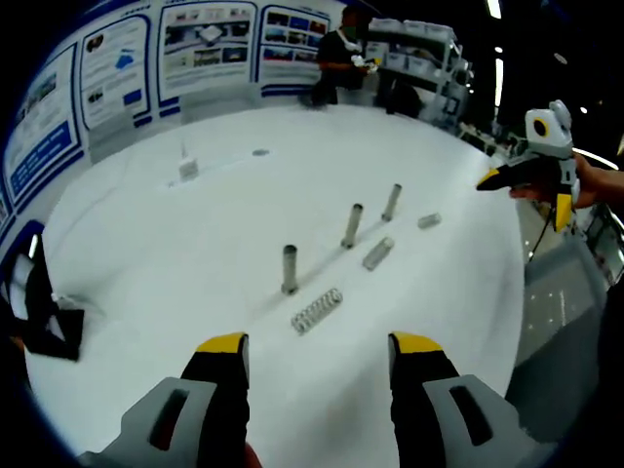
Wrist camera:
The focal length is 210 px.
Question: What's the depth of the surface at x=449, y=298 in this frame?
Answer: 8.0in

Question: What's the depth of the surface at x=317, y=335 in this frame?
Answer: 6.6in

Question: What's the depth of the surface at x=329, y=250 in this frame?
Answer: 9.6in

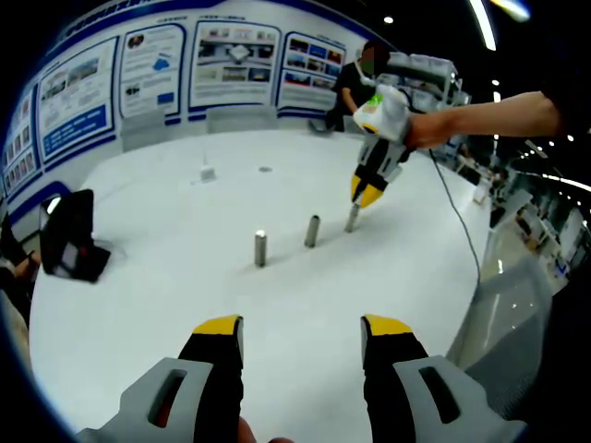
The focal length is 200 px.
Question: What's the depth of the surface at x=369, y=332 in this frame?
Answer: 3.2in

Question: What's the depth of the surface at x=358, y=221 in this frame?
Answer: 15.8in

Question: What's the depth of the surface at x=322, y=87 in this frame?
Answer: 83.9in

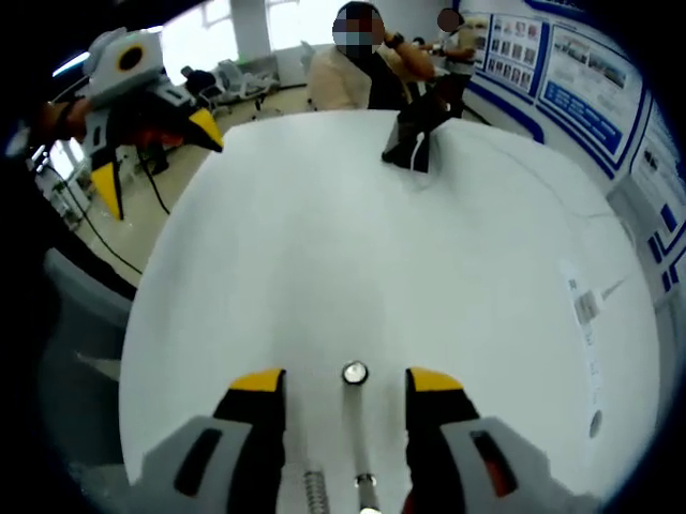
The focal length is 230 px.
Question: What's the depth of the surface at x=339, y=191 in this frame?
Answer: 10.8in

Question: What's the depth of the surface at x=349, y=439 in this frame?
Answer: 5.3in

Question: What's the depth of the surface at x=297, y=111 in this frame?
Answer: 89.7in

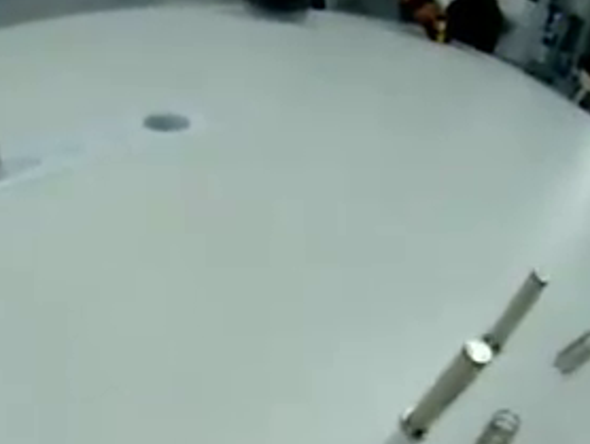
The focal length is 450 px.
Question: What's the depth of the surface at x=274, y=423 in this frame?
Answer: 7.0in

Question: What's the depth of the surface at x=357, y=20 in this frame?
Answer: 49.8in

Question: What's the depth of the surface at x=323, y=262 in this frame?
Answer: 10.8in

